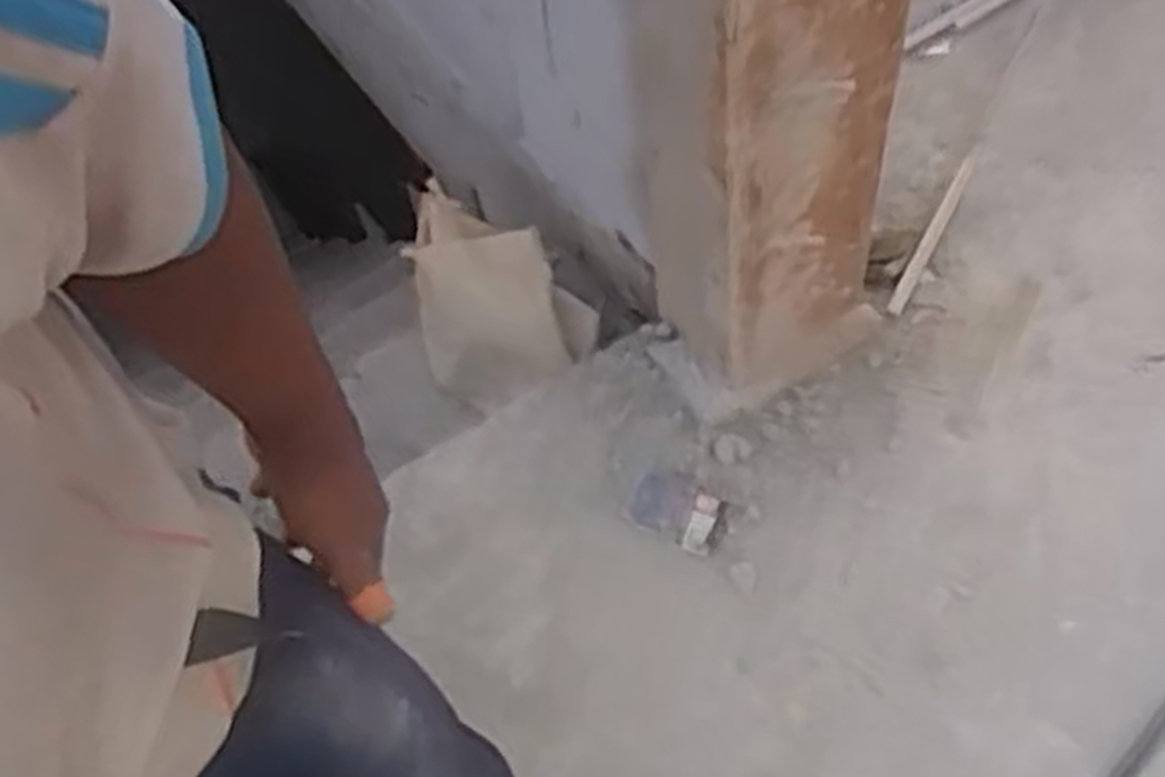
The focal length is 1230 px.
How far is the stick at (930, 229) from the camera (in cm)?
173.6
